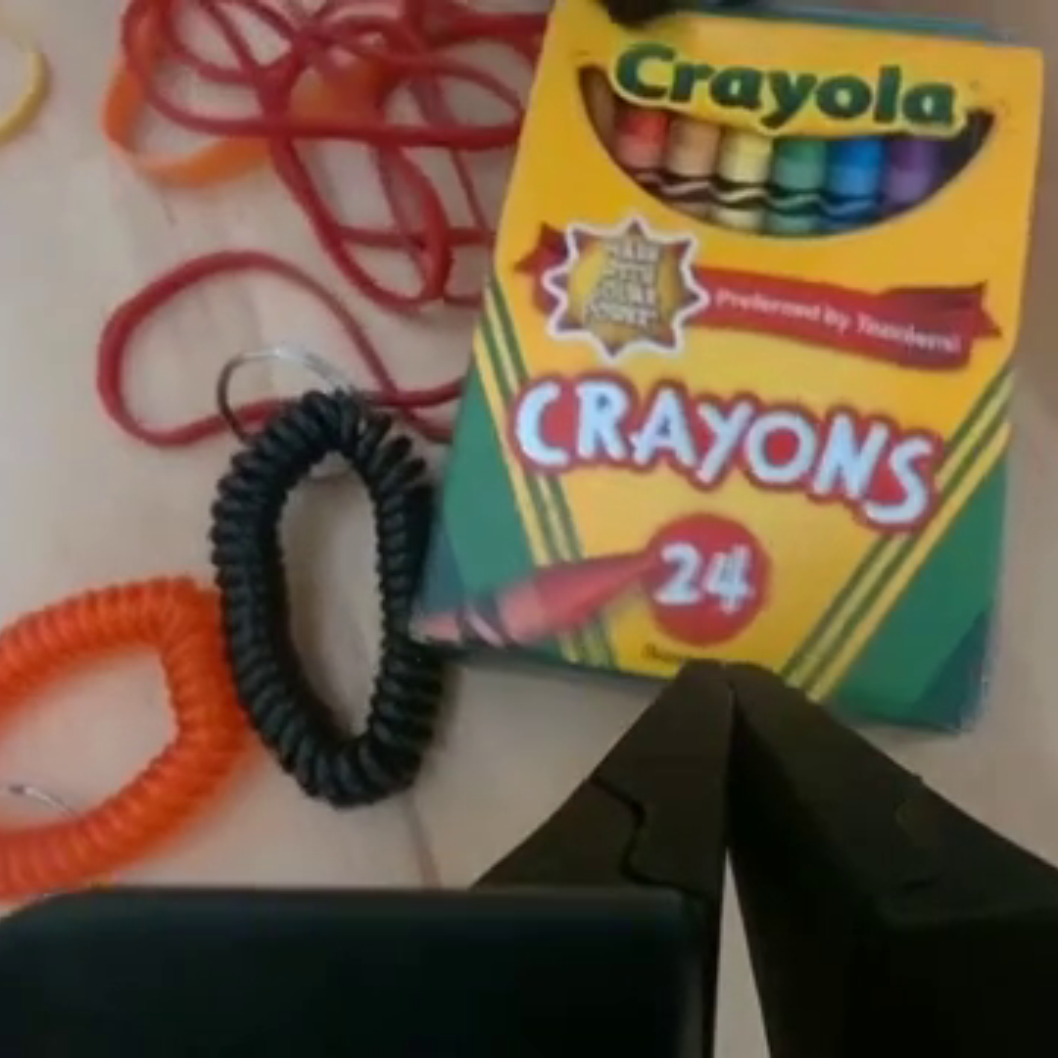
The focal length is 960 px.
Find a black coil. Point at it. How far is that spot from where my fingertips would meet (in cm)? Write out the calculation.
Where the fingertips would meet: at (740, 698), depth ≈ 10.9 cm
Black coil: at (351, 768), depth ≈ 13.9 cm
Ahead = object depth - fingertip depth = 13.9 - 10.9 = 3.0 cm
Right of the fingertips ≈ -5.4 cm
Down from the fingertips ≈ 1.6 cm
Straight-line distance = sqrt(ahead^2 + right^2 + down^2) = sqrt(3.0^2 + (-5.4)^2 + 1.6^2) = 6.4 cm
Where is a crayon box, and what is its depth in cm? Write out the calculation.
Pixel: (724, 501)
Opposite edges: (487, 297), (1010, 391)
Size in the image = sqrt((1010 - 487)^2 + (391 - 297)^2) = 531 px
Physical size ≈ 7.1 cm
Depth = focal length * physical size / size in the image = 960 * 7.1 / 531 = 12.8 cm
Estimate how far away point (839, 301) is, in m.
0.13
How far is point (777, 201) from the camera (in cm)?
13.2
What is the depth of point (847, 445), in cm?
12.3
